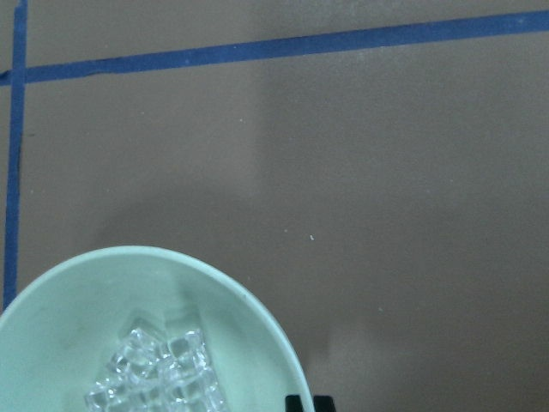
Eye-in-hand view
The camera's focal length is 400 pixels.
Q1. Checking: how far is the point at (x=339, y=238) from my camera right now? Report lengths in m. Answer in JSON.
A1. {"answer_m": 0.200}

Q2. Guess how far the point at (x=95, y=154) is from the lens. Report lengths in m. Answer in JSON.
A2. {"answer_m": 0.231}

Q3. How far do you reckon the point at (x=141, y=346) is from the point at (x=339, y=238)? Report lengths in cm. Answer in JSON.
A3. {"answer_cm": 11.2}

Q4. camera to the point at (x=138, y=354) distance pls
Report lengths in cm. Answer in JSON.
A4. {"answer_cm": 19.7}

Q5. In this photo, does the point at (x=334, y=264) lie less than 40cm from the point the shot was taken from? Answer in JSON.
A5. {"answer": true}

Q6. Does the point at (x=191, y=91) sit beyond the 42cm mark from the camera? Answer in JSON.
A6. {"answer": false}

